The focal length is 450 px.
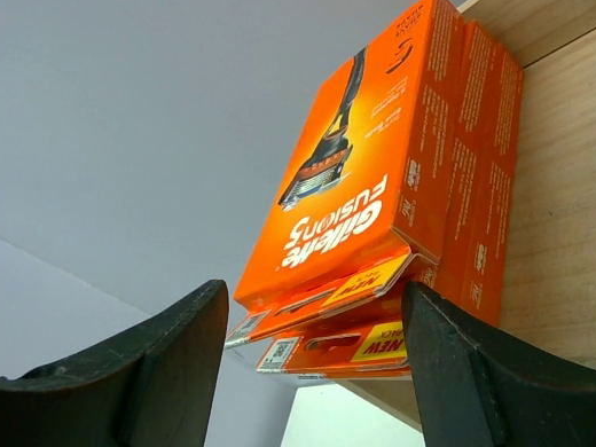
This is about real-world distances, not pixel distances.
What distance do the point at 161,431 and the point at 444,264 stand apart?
118mm

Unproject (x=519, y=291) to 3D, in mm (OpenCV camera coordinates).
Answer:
(92, 28, 182)

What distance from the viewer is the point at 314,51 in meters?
0.379

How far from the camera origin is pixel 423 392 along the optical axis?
0.116 m

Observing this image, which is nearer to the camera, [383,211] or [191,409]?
[191,409]

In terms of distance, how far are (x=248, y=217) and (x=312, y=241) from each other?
38.7 cm

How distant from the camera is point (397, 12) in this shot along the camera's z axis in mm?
338

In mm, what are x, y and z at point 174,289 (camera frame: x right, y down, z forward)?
(-212, 114, 788)

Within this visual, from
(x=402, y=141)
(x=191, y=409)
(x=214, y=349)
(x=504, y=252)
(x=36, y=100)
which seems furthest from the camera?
(x=36, y=100)

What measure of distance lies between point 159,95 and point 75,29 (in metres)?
0.092

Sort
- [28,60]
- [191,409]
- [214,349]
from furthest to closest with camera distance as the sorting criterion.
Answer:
1. [28,60]
2. [214,349]
3. [191,409]

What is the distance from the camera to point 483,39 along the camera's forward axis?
0.244 m

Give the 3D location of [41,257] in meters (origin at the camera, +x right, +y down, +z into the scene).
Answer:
(-0.457, 0.061, 0.818)

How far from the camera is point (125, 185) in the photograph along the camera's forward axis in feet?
1.934

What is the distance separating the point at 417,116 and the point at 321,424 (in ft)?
2.690

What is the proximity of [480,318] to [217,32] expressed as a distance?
0.327 m

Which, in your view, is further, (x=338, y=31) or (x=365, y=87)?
(x=338, y=31)

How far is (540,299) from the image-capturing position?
172mm

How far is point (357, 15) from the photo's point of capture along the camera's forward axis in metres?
0.348

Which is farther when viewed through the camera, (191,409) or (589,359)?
(589,359)

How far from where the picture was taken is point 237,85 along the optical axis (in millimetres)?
425

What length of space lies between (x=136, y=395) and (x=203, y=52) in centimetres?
38.0

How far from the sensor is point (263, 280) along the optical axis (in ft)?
0.660
